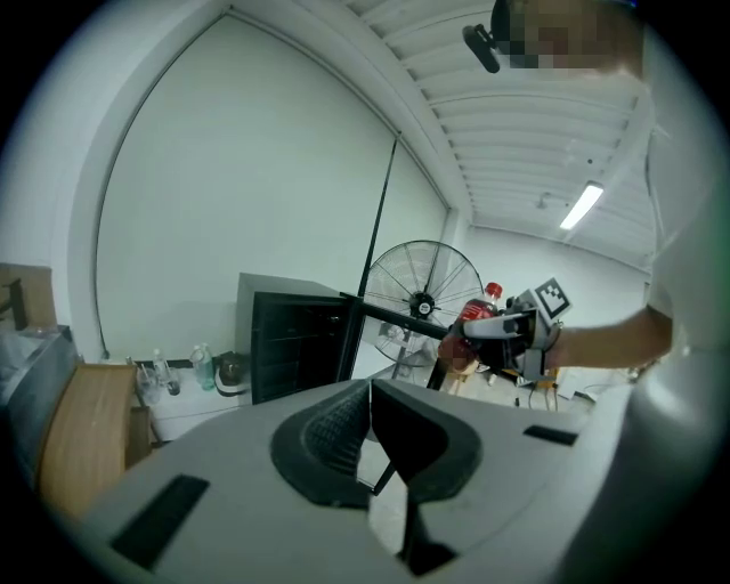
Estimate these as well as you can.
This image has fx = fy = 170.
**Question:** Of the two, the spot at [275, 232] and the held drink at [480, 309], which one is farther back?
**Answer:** the spot at [275, 232]

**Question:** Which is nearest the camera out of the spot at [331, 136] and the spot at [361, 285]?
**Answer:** the spot at [331, 136]

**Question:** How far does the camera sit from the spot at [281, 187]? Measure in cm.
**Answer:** around 85.5 centimeters

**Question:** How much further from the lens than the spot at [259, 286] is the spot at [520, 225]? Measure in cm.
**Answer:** around 209.7 centimeters

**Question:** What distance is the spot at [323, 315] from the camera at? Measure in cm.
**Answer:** around 70.4 centimeters

